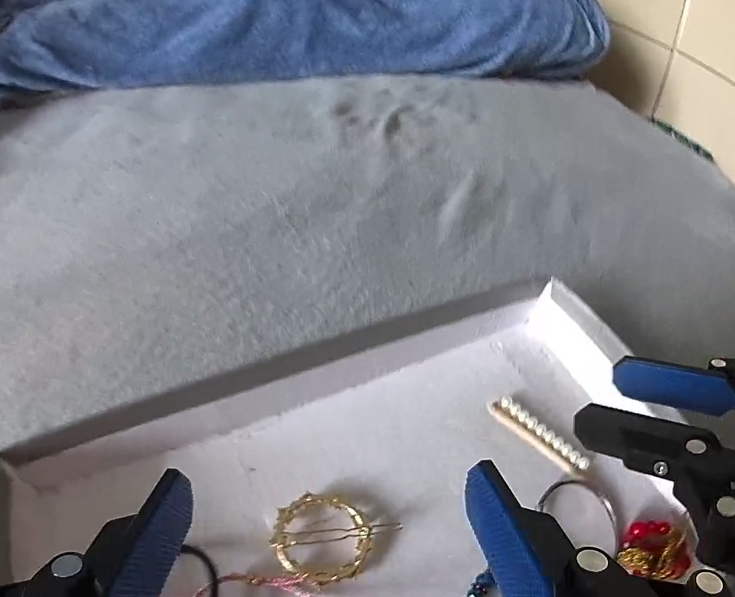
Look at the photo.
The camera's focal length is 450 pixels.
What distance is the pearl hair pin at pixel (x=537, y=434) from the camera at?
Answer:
7.9 inches
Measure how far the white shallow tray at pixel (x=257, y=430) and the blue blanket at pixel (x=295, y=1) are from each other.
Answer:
28.4 inches
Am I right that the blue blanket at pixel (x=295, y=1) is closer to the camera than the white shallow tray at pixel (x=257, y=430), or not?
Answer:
no
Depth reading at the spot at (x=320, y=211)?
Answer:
13.1 inches
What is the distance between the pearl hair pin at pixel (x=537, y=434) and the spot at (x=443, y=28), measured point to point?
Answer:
30.0 inches
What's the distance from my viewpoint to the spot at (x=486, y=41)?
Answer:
28.0 inches
